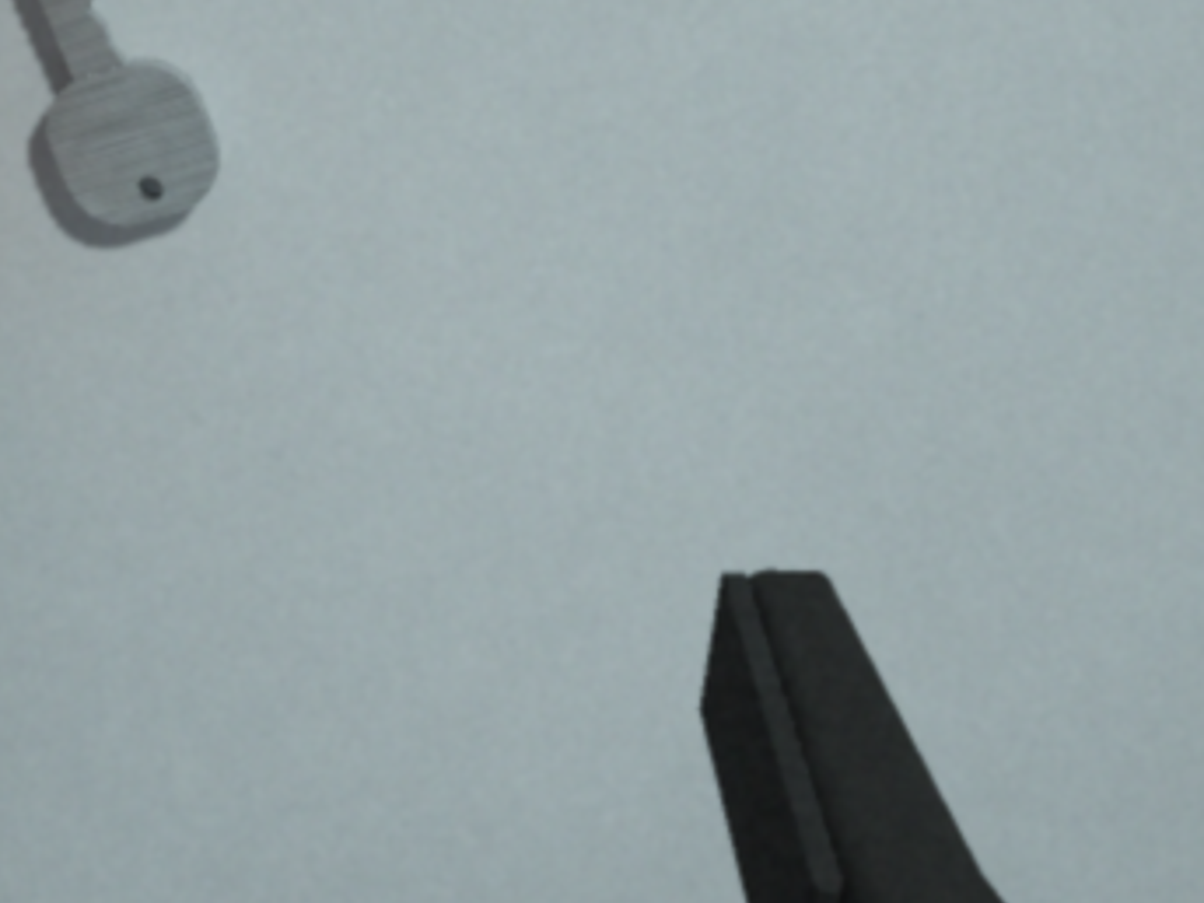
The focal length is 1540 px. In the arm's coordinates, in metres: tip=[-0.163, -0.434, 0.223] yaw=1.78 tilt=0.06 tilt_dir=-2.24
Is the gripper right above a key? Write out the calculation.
Key: pixel (106, 92)
Spot straight below the gripper: (356, 12)
Error right in the image ≈ -0.036 m
Error up in the image ≈ -0.012 m
Image right, in the arm's axes = (cos(yaw), sin(yaw)) = (cos(1.78), sin(1.78)) = (-0.208, 0.978)
Image up, in the arm's axes = (-sin(yaw), cos(yaw)) = (-0.978, -0.208)
Move = error right × image right + error up × image up = -0.036 × (-0.208, 0.978) + (-0.012) × (-0.978, -0.208) = (0.019, -0.033) m
New position = tip + move = (-0.163, -0.434) + (0.019, -0.033) = (-0.144, -0.467) m
Length of the move = √(0.019² + (-0.033)²) = 0.038 m
Lined up (within 0.02 m)? 0.038 ≥ 0.02, so no
